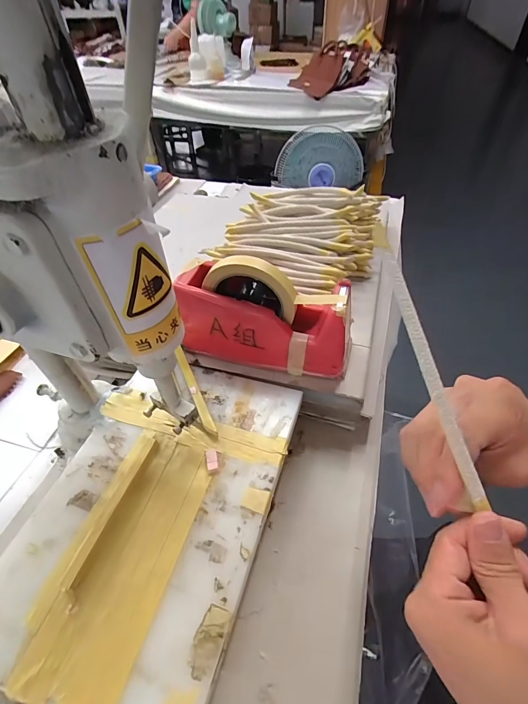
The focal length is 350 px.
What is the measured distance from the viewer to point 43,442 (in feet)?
1.391

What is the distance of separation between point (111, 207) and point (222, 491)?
25.2 centimetres

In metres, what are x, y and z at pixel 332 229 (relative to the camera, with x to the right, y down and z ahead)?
(0.098, -0.175, 0.500)

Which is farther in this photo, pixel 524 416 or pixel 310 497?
pixel 310 497

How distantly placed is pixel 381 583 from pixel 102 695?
14.54 inches

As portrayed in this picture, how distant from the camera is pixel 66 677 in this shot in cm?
23.5

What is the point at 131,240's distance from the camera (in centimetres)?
18.5

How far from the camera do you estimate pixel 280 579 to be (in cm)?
32.5

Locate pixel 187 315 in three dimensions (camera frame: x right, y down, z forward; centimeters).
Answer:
(-8.6, -4.2, 39.5)

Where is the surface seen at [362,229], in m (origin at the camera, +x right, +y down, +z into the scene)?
(0.147, -0.182, 0.516)

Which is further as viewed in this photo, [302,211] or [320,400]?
[302,211]

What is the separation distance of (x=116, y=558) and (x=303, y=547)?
17.1 cm

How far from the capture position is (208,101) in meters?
1.675

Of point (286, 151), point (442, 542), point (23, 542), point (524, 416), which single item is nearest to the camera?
point (442, 542)

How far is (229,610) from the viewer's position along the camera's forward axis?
26.0 centimetres

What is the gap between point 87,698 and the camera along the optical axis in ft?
0.747

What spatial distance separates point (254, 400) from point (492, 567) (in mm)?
247

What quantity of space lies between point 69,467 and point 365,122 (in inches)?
70.34

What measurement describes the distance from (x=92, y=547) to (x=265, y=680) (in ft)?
0.576

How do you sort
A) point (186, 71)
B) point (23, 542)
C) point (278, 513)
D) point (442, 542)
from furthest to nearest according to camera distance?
point (186, 71) > point (278, 513) > point (23, 542) > point (442, 542)

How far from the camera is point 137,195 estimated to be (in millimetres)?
178

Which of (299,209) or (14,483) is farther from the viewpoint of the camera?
(299,209)

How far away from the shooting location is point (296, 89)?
64.13 inches
